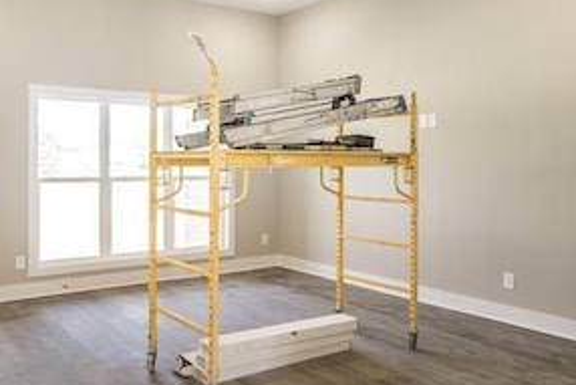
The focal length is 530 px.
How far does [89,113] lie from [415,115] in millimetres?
3328

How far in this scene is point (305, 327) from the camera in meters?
3.87

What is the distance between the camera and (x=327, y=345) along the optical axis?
3.97 meters

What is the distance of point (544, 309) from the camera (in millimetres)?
4819

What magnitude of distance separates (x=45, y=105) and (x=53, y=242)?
142 cm

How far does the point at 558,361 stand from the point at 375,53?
3326 mm

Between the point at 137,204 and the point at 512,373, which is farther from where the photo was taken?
the point at 137,204

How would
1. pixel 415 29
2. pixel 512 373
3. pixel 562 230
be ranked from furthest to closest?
pixel 415 29 → pixel 562 230 → pixel 512 373

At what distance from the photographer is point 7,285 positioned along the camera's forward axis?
4.84 meters

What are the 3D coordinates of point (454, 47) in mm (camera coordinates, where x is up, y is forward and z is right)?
(1382, 5297, 1492)

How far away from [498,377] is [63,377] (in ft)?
9.03

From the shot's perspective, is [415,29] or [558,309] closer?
[558,309]

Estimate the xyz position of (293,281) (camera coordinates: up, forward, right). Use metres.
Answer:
(-0.99, 6.28, -0.01)

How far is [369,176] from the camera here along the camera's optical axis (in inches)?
234

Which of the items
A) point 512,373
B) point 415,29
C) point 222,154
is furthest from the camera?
point 415,29

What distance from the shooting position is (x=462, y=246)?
5.34 meters

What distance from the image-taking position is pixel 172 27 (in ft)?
19.5

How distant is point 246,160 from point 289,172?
4038 millimetres

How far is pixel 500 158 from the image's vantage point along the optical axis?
5038 millimetres

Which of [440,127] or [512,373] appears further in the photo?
[440,127]

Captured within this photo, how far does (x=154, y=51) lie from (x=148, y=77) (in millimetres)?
315

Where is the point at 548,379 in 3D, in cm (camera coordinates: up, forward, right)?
(-115, 380, 157)

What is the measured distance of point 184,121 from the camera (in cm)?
622
